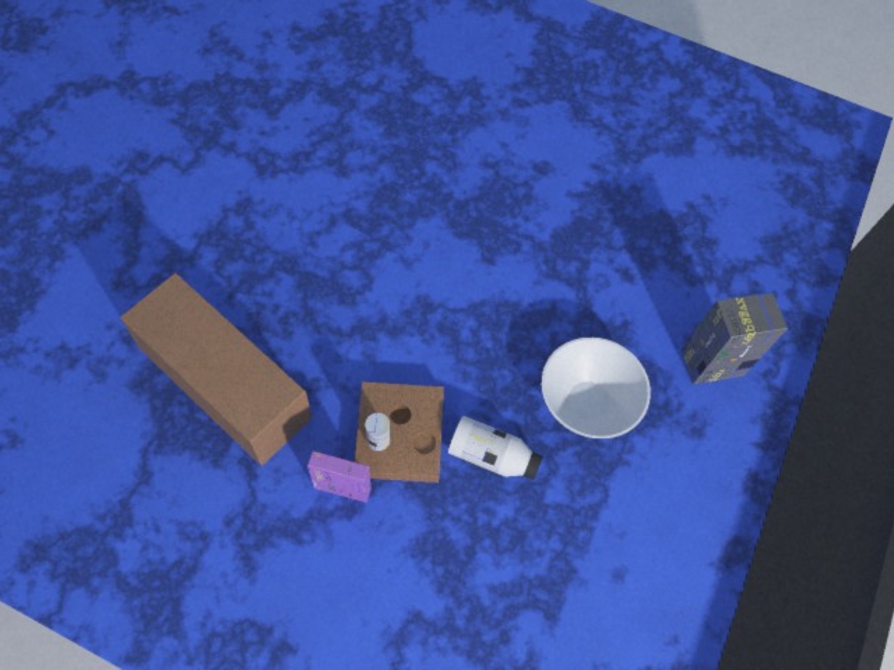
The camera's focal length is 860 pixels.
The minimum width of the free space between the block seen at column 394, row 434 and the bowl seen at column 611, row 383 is 0.114 m.
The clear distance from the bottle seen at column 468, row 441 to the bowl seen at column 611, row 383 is 0.041 m.
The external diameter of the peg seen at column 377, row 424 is 0.027 m.
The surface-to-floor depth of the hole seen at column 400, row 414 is 0.014 m.
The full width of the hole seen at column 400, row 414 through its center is 0.025 m.
